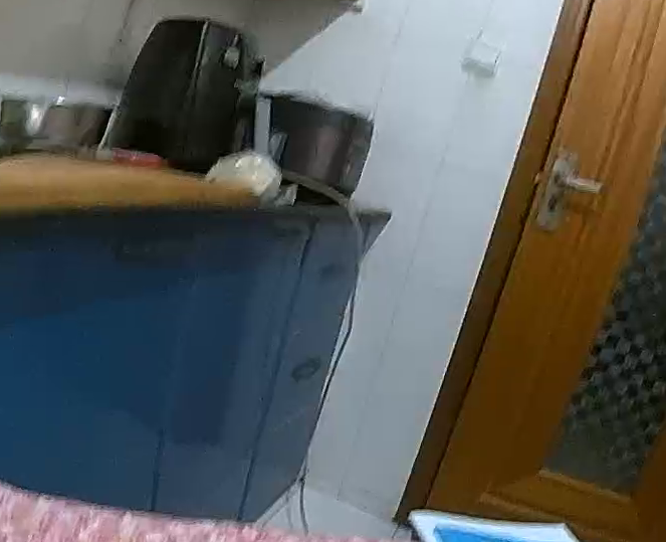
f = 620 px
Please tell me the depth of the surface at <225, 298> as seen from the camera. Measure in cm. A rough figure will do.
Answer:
about 95 cm
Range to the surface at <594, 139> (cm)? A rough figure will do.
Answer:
about 127 cm
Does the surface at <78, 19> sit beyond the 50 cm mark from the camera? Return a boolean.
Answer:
true
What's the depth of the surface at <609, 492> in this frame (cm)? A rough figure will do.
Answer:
about 136 cm
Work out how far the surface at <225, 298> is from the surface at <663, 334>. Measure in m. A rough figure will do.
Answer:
about 1.00 m
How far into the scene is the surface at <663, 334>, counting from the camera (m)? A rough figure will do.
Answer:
about 1.30 m
